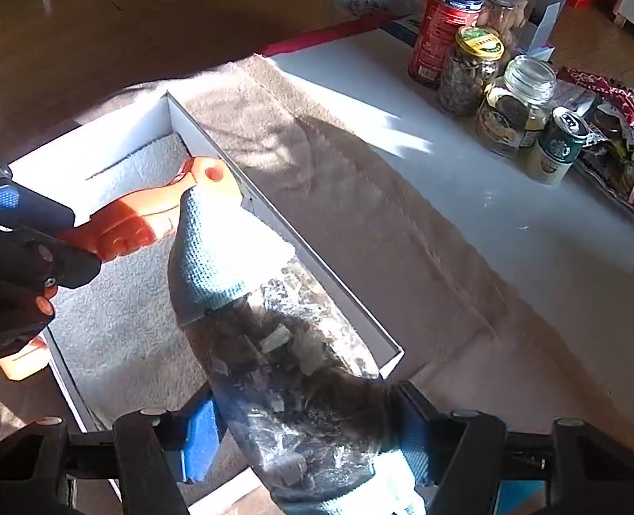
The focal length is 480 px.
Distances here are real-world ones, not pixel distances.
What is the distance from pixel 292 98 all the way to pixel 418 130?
0.149m

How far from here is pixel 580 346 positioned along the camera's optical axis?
39.7 cm

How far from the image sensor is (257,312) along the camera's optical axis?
0.113 meters

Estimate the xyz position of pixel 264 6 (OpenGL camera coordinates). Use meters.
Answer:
(-0.146, 0.711, -1.219)

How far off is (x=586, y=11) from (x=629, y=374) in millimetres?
1741

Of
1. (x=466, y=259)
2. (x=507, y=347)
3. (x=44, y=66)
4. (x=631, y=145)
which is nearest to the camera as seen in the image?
(x=507, y=347)

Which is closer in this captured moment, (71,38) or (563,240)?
(563,240)

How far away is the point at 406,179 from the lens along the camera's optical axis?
483 mm

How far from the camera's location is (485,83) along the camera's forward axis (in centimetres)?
50.4

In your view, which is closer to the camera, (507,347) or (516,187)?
(507,347)

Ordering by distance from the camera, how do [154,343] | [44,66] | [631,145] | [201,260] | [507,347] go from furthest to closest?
[44,66], [631,145], [507,347], [154,343], [201,260]

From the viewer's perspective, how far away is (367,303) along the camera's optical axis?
396 mm

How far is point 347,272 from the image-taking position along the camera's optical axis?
41.1 centimetres

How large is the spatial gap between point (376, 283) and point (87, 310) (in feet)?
0.777

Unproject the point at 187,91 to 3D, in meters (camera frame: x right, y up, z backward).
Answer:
(-0.148, 0.193, -0.518)

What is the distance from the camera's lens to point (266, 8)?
47.67 inches

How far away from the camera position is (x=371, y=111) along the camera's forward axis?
1.776 ft

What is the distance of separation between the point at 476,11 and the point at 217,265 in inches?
20.49

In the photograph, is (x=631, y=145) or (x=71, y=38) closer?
(x=631, y=145)

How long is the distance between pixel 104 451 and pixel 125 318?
0.876 ft

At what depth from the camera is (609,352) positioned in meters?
0.397

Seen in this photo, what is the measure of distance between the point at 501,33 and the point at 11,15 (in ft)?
4.657

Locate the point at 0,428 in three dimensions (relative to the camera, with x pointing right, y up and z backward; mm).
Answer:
(-247, -130, -297)
